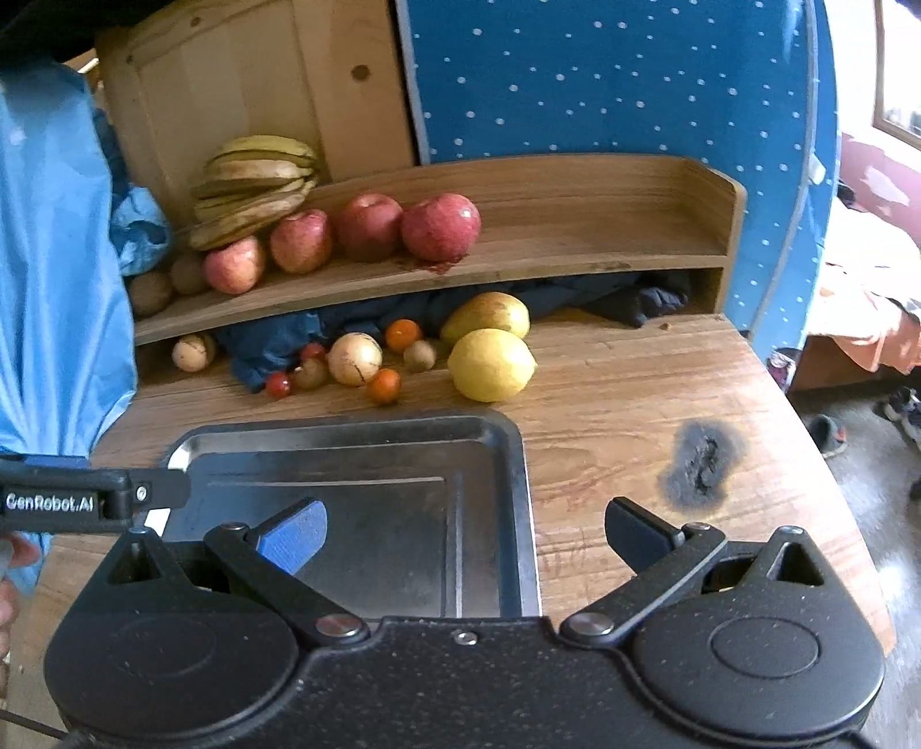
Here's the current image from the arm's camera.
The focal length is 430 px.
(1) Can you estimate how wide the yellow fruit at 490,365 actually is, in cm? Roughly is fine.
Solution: 6 centimetres
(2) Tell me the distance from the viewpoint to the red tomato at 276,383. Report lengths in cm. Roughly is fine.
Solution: 36 centimetres
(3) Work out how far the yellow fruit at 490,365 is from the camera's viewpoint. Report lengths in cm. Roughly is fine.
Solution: 31 centimetres
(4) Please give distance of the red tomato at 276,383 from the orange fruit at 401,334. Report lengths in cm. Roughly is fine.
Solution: 12 centimetres
